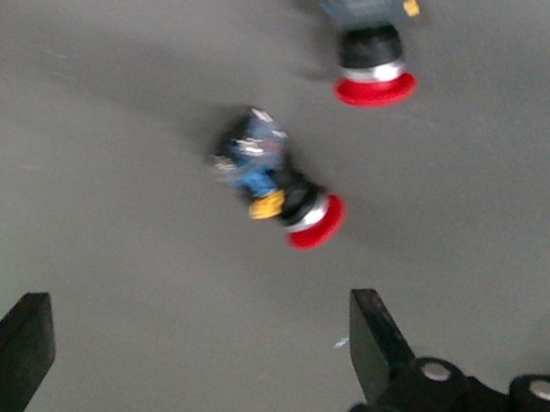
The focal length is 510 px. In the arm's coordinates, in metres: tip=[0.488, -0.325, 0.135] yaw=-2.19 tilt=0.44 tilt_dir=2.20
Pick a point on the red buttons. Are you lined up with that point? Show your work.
Red buttons: at (277, 179)
Going straight down, the gripper lands at: (247, 141)
Error right in the image ≈ 0.016 m
Error up in the image ≈ -0.019 m
Image right, in the arm's axes = (cos(yaw), sin(yaw)) = (cos(-2.19), sin(-2.19)) = (-0.580, -0.814)
Image up, in the arm's axes = (-sin(yaw), cos(yaw)) = (0.814, -0.580)
Move = error right × image right + error up × image up = 0.016 × (-0.580, -0.814) + (-0.019) × (0.814, -0.580) = (-0.025, -0.002) m
New position = tip + move = (0.488, -0.325) + (-0.025, -0.002) = (0.463, -0.327) m
Distance to move = √((-0.025)² + (-0.002)²) = 0.025 m
Lined up (within 0.02 m)? 0.025 ≥ 0.02, so no
